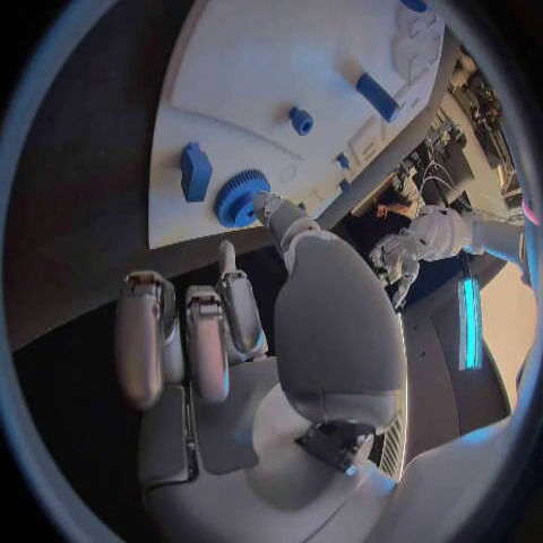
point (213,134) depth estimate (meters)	0.079
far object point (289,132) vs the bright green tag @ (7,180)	not in view
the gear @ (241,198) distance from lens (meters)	0.132
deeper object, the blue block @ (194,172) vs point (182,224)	point (182,224)
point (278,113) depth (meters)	0.086
